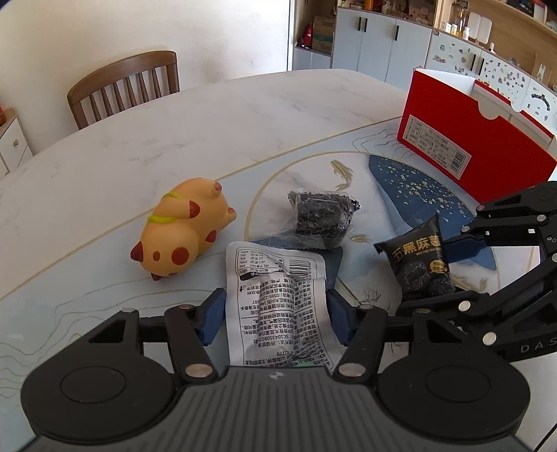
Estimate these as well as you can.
Need the closer of the orange spotted toy animal at pixel (x=181, y=233) and the wooden chair at pixel (x=125, y=87) to the camera. The orange spotted toy animal.
How far into the scene is the surface at (x=378, y=274), counting from the camera? About 18.3 centimetres.
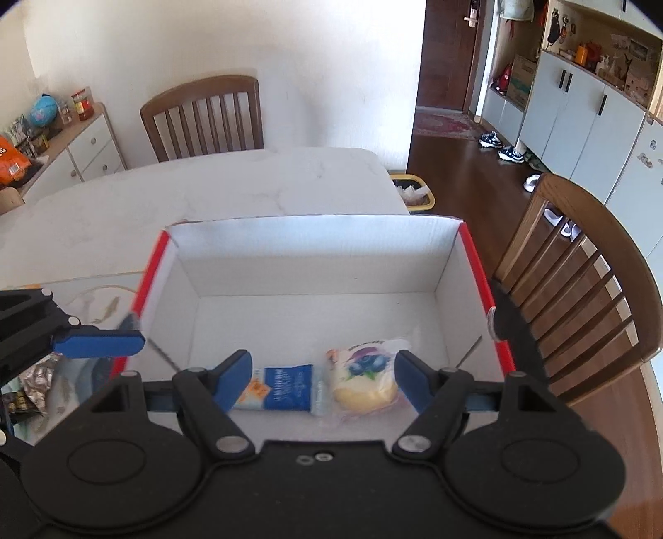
Need the closer of the white red-edged cardboard box at pixel (x=315, y=245) and the blueberry bun pack at pixel (x=365, y=379) to the camera. The blueberry bun pack.
How far into the scene is the surface at (x=450, y=131), counting from the camera? About 219.0 centimetres.
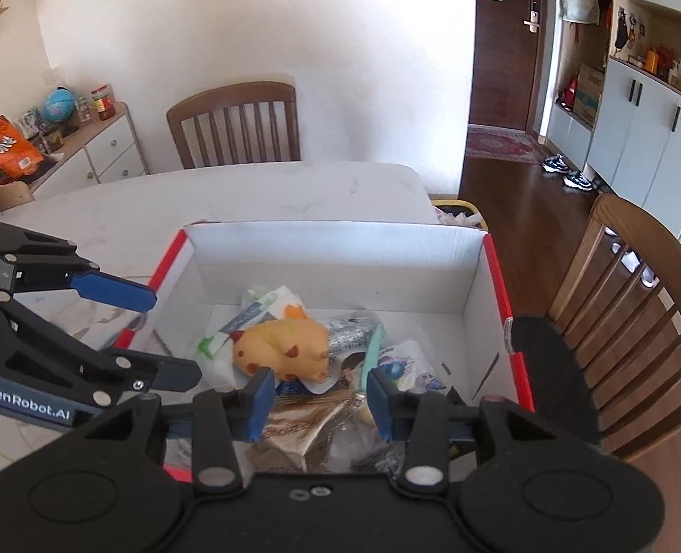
Need the closer of the surface at (x=106, y=279) and the surface at (x=312, y=304) to the camera. The surface at (x=106, y=279).
How far into the scene is the surface at (x=239, y=125), counting from the camera? About 113.9 centimetres.
